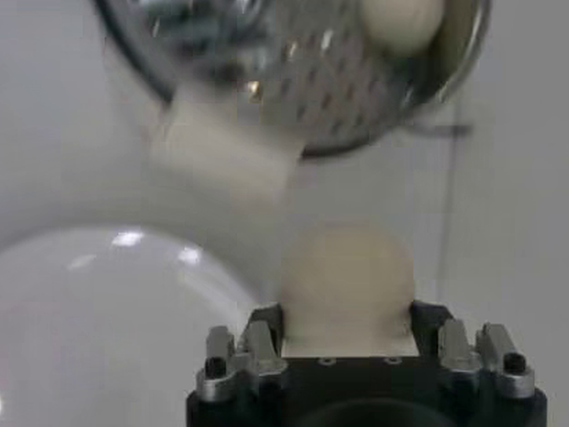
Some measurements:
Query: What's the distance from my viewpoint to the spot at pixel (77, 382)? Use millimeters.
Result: 420
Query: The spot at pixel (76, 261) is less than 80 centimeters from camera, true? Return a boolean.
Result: true
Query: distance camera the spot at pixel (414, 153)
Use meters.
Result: 0.554
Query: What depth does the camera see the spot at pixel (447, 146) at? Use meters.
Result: 0.572
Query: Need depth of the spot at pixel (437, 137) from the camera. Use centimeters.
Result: 56.7
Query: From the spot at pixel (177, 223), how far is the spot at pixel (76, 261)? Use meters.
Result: 0.093
